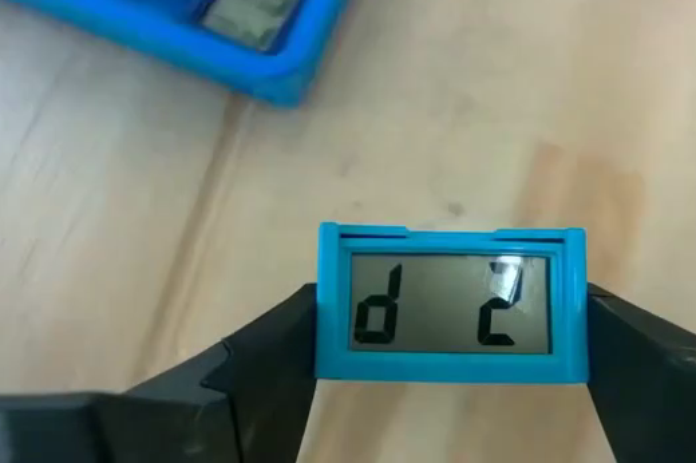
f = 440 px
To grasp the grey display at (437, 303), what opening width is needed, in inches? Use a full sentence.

The width across the grey display at (437, 303) works out to 0.8 in.

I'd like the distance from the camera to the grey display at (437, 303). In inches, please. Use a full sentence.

The z-distance from the camera to the grey display at (437, 303) is 3.7 in.

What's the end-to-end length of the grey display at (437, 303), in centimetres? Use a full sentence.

From one end to the other, the grey display at (437, 303) is roughly 4.2 cm.

